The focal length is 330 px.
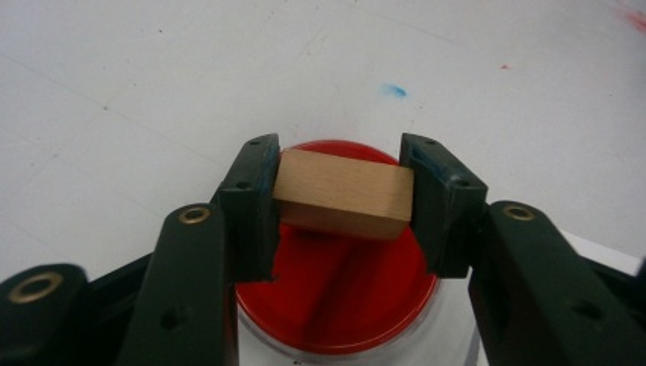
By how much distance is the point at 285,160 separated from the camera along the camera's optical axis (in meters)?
0.091

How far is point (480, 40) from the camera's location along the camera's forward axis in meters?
0.175

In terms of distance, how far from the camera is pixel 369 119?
15.2 centimetres

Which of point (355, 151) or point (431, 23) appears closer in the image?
point (355, 151)

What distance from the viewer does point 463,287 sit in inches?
4.75

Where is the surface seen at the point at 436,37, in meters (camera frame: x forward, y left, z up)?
(0.176, -0.062, 0.078)

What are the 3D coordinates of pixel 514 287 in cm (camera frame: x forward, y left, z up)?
(5.7, -3.4, -1.8)

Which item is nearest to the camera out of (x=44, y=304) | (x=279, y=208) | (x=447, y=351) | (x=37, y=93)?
(x=44, y=304)

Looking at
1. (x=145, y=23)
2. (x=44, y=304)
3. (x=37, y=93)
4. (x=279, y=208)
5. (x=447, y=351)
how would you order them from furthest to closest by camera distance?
(x=145, y=23)
(x=37, y=93)
(x=447, y=351)
(x=279, y=208)
(x=44, y=304)

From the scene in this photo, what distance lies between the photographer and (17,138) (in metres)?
0.147

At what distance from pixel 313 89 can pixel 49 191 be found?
122 mm

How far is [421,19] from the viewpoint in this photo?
0.182 metres

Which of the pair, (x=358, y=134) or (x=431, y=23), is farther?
(x=431, y=23)

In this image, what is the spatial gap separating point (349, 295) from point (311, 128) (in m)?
0.076

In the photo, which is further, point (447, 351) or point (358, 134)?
point (358, 134)

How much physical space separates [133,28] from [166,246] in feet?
0.548

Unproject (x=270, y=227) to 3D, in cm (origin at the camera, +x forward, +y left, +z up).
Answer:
(8.3, 1.3, -1.1)

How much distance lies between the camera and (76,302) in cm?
5.3

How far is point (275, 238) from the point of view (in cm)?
8.8

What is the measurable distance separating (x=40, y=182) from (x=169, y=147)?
0.179 ft

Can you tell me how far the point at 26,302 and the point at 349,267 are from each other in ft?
0.270

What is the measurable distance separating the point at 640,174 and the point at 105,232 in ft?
0.734

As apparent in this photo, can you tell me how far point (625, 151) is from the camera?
0.146 meters
